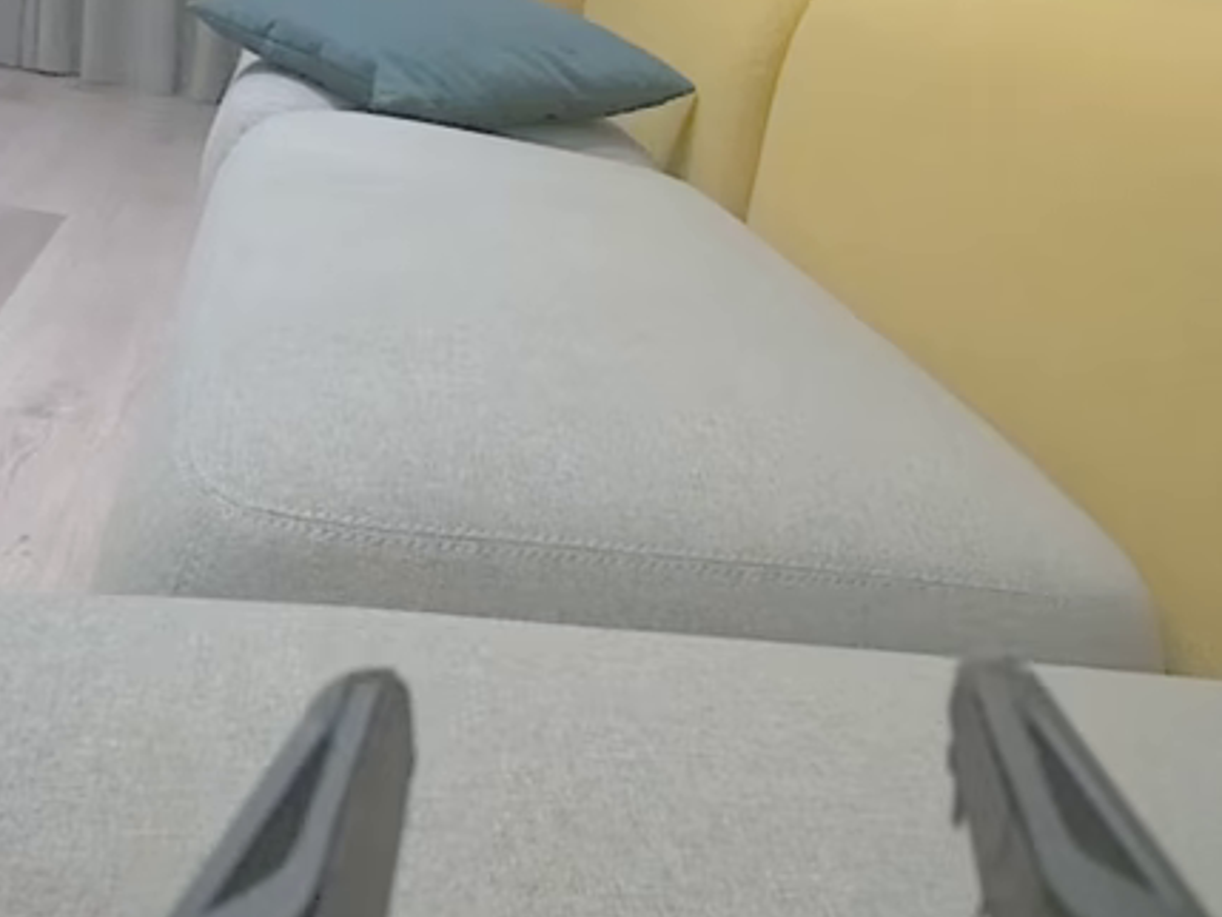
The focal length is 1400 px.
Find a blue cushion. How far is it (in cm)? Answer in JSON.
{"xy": [448, 52], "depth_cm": 161.9}
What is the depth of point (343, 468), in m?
0.657
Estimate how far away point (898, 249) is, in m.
1.252
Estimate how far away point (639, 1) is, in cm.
223.1
